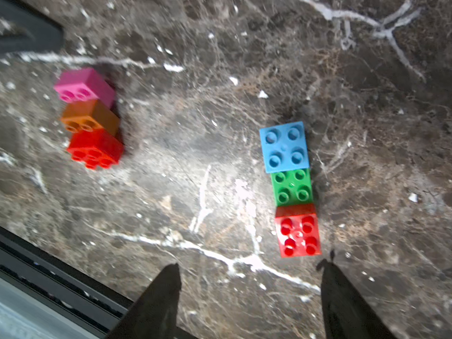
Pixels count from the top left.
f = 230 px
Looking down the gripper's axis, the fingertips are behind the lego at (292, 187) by 96mm.
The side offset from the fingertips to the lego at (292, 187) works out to 37mm right.
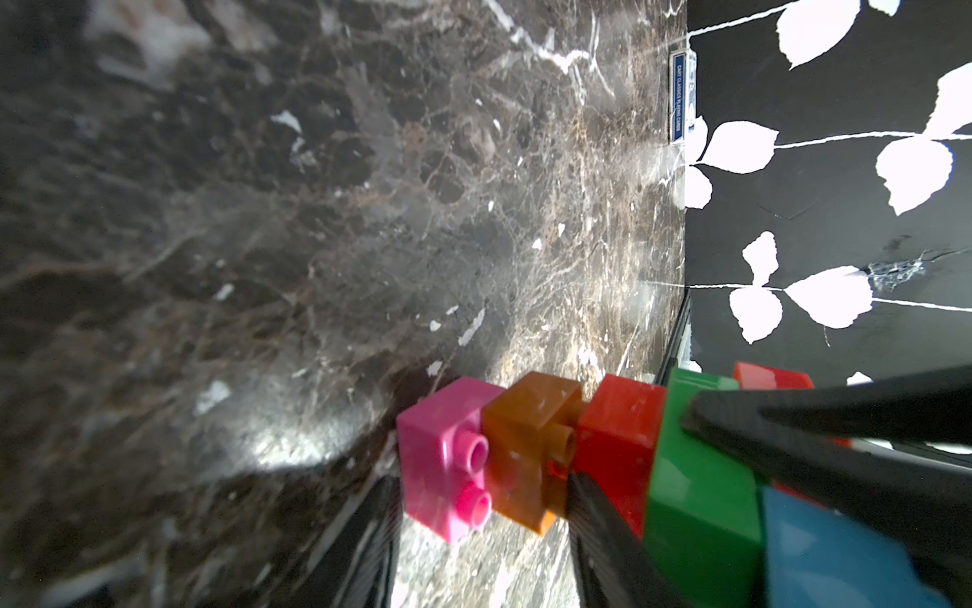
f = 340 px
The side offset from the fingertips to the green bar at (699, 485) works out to 46mm right.
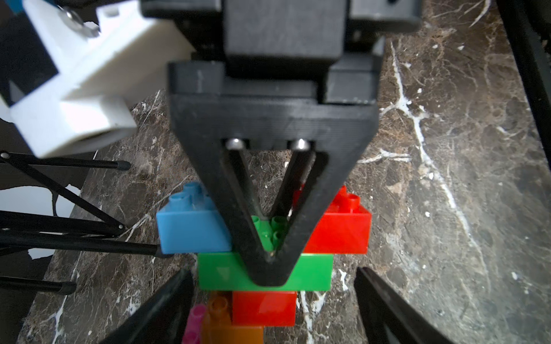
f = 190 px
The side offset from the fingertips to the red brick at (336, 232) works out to 30mm right.
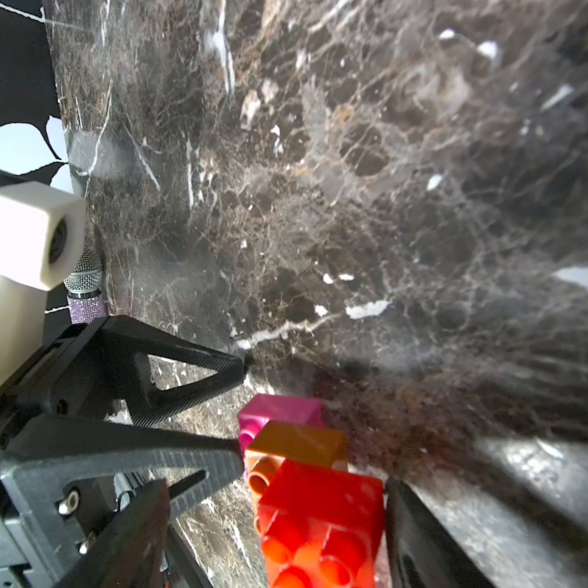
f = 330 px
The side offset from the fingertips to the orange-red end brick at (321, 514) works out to 12mm right.
